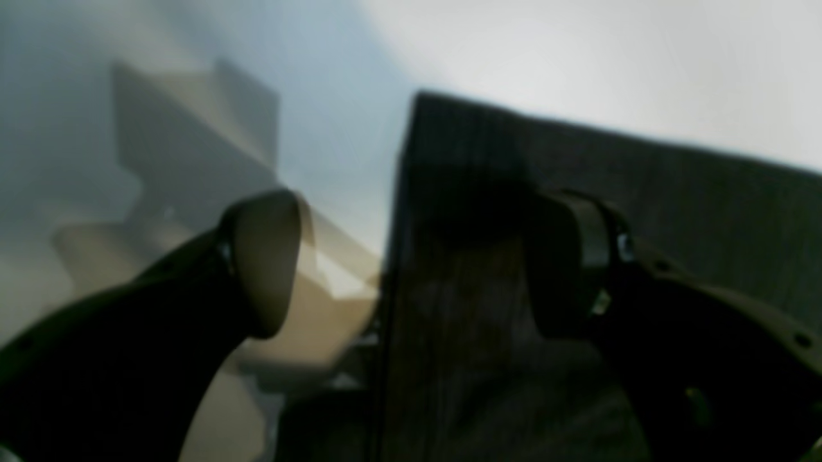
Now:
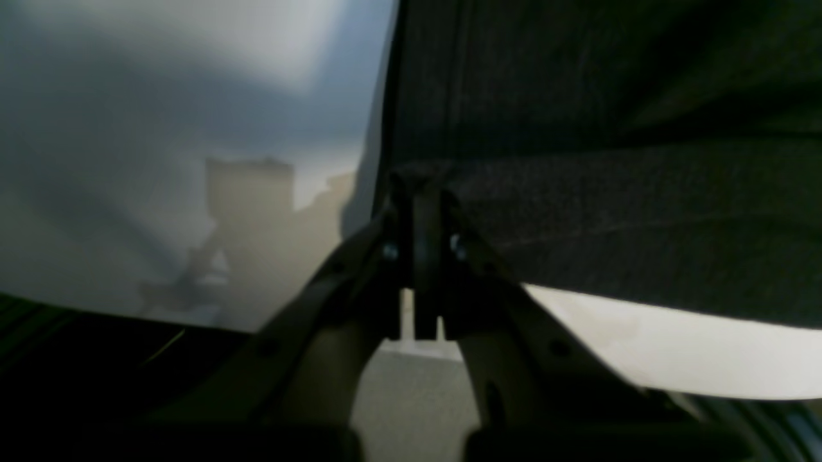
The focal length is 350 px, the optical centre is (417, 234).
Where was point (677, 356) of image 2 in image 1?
out of view
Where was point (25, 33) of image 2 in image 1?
out of view
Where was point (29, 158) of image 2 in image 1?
out of view
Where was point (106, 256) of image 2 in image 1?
out of view
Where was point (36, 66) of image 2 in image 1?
out of view
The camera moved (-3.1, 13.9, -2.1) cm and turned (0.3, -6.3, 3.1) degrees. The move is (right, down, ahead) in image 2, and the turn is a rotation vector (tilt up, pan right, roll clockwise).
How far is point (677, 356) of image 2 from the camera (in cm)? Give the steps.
In image 1: out of view, so can't triangulate
Estimated depth ≈ 22.1 cm
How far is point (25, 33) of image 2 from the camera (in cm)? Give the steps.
In image 1: out of view, so can't triangulate
Estimated depth ≈ 17.0 cm
